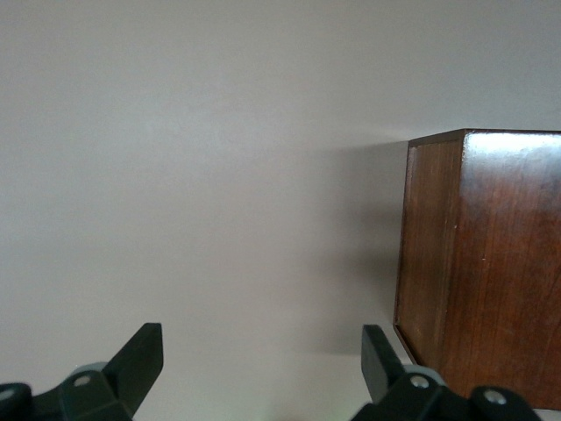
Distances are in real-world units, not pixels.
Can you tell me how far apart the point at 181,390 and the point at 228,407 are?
0.336 feet

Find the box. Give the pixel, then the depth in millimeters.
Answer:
(477, 263), 401 millimeters

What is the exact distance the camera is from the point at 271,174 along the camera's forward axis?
0.612 meters

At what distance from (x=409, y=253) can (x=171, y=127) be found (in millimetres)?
469

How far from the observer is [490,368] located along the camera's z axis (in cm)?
42.0

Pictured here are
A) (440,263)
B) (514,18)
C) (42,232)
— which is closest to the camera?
(440,263)

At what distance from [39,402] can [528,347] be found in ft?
1.630

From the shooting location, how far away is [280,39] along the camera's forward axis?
0.577 m

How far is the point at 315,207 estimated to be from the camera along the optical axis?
0.616 meters

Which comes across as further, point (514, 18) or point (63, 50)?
point (63, 50)

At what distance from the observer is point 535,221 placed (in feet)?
1.281

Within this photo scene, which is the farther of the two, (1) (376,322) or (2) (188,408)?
(2) (188,408)

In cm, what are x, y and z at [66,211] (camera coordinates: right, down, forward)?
(-41.6, -0.5, 64.5)

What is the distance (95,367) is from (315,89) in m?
0.553

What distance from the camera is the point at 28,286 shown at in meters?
0.672

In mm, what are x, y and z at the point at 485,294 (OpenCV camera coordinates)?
(243, 96, 406)

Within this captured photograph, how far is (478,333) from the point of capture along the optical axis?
0.414 meters

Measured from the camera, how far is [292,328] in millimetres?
653
